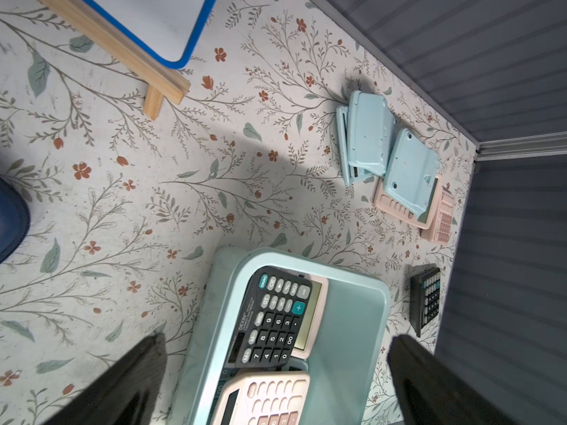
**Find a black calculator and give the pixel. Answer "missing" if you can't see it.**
(273, 316)

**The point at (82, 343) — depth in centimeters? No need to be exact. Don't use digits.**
Twenty-six centimetres

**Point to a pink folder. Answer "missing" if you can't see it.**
missing

